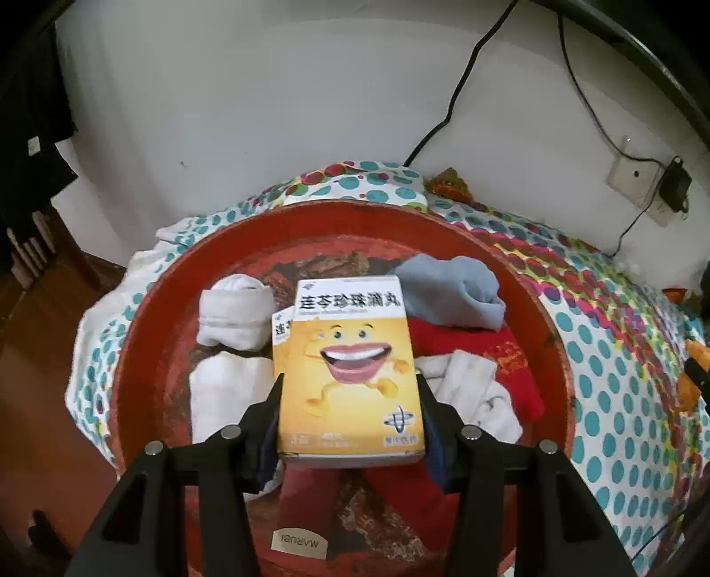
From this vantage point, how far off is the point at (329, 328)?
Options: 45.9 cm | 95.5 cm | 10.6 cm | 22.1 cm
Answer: 10.6 cm
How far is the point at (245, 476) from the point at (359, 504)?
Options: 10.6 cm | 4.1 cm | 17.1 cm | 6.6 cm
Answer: 10.6 cm
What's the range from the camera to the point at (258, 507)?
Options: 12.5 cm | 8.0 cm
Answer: 12.5 cm
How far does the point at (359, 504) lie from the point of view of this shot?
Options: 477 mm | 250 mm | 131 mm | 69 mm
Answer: 131 mm
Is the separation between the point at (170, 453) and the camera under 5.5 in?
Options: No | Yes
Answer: Yes
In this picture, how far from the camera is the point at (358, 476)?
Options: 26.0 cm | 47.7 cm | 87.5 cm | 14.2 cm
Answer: 14.2 cm
